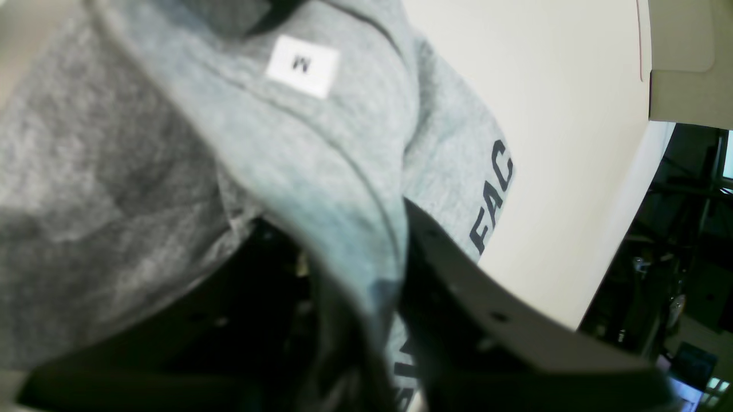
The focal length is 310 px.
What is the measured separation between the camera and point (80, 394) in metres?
0.037

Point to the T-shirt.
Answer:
[320, 171]
